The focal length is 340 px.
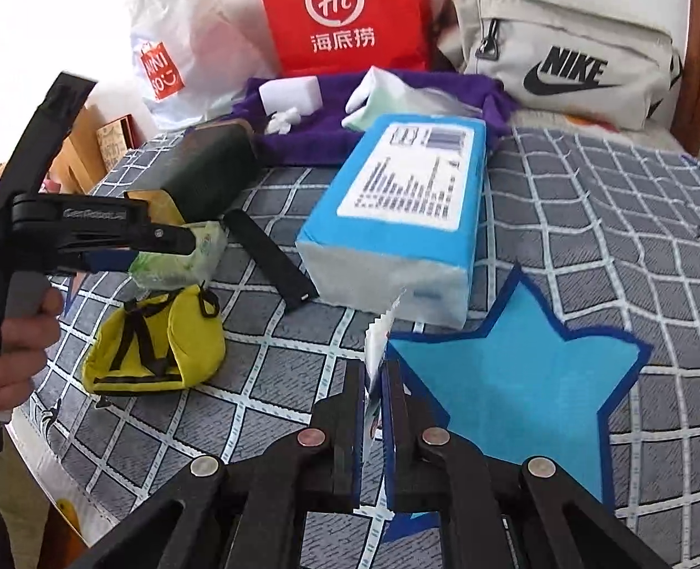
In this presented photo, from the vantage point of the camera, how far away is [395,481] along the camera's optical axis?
65 millimetres

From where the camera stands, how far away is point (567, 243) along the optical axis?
0.205 metres

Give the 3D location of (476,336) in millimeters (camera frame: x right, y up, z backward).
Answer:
(69, -29, -176)

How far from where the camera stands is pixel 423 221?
164 mm

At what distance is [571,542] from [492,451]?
0.104 meters

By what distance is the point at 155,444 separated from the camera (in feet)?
0.542

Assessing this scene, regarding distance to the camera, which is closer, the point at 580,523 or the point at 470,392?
the point at 580,523

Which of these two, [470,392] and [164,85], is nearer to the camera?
[470,392]

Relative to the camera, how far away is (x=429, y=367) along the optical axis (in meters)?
0.170

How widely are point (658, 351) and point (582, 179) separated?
17.9cm

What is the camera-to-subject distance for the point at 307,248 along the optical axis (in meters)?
0.174

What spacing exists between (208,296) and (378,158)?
13.9 centimetres

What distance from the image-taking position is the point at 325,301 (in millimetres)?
210

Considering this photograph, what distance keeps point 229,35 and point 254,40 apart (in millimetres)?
100

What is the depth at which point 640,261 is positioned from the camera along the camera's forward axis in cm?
17.9

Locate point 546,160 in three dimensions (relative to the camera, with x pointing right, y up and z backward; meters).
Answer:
(0.189, 0.121, -0.276)
